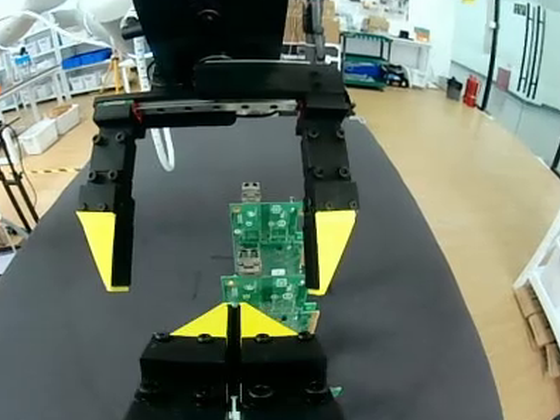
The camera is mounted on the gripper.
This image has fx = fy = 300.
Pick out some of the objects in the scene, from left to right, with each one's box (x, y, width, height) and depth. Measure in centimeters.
1. white plastic bin: [20, 119, 38, 37], 255.6 cm
2. white plastic bin: [51, 105, 28, 31], 289.6 cm
3. white plastic bin: [83, 71, 19, 18], 393.5 cm
4. green circuit board: [222, 184, 96, 148], 18.5 cm
5. cardboard box: [324, 18, 17, 26], 286.8 cm
6. cardboard box: [363, 16, 26, 18], 328.3 cm
7. black trash can: [447, 78, 15, 24], 319.6 cm
8. red fire extinguisher: [462, 75, 17, 32], 299.2 cm

